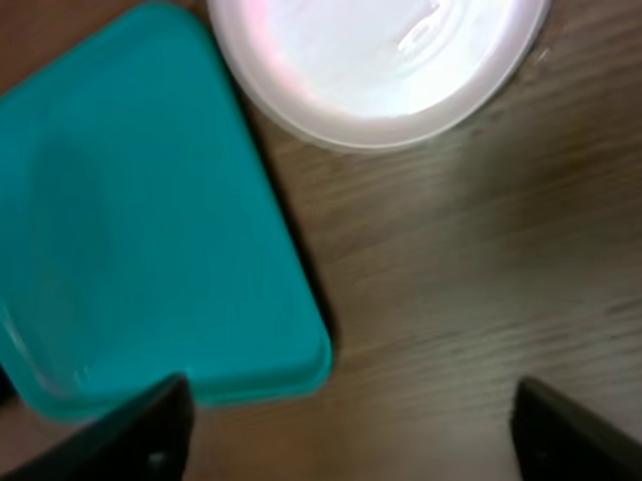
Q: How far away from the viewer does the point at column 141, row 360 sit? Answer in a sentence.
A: The distance from the camera to the point at column 141, row 360 is 43.2 cm.
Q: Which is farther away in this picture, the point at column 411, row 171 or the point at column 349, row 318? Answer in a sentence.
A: Of the point at column 411, row 171 and the point at column 349, row 318, the one sitting further away is the point at column 349, row 318.
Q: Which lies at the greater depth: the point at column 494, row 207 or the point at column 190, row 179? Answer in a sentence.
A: Of the two, the point at column 494, row 207 and the point at column 190, row 179, the farther is the point at column 190, row 179.
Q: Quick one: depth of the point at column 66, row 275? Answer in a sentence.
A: Looking through the camera, the point at column 66, row 275 is about 43.7 cm away.
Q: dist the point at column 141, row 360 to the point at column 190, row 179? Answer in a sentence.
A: From the point at column 141, row 360 to the point at column 190, row 179 it is 20.0 cm.
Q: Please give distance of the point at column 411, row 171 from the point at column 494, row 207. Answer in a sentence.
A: Taking depth into account, the point at column 411, row 171 and the point at column 494, row 207 are 5.6 cm apart.
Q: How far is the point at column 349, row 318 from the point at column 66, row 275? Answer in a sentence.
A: A straight line from the point at column 349, row 318 to the point at column 66, row 275 would be 29.2 cm long.
